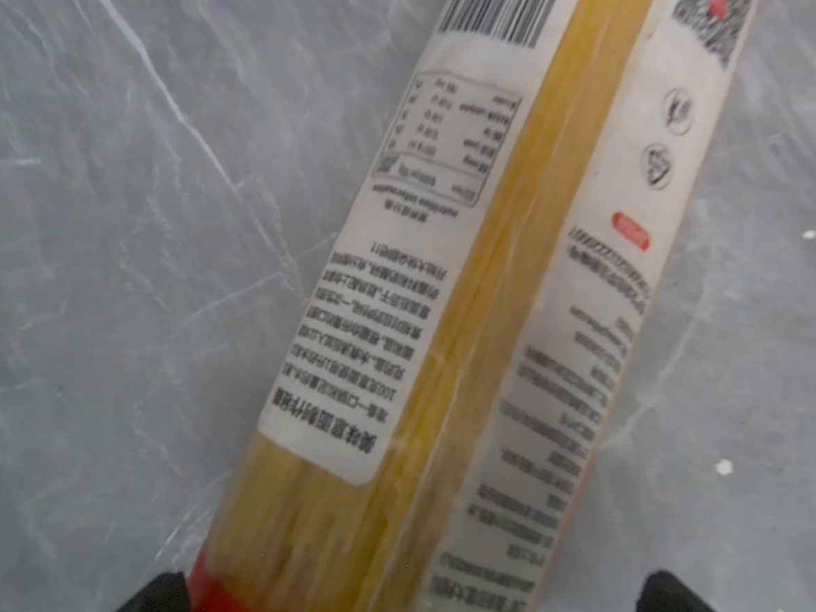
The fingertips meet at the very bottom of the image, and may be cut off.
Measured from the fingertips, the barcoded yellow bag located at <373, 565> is 1.1 centimetres away.
